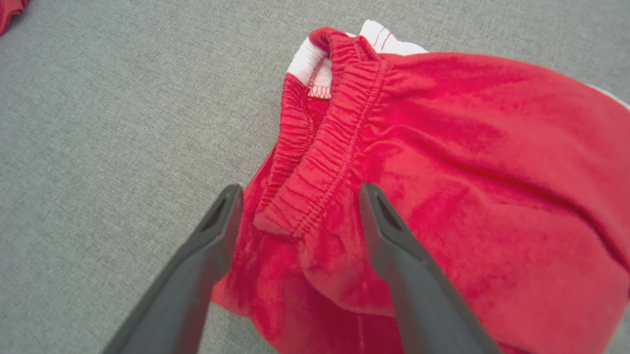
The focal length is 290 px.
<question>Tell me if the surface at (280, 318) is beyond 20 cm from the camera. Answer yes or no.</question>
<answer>No</answer>
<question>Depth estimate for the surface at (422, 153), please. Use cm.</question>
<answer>13 cm</answer>
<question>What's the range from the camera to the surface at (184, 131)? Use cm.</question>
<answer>17 cm</answer>
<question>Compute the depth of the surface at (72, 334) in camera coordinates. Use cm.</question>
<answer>15 cm</answer>
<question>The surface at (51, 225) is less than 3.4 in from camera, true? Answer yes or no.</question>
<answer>No</answer>
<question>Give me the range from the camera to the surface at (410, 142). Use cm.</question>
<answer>13 cm</answer>
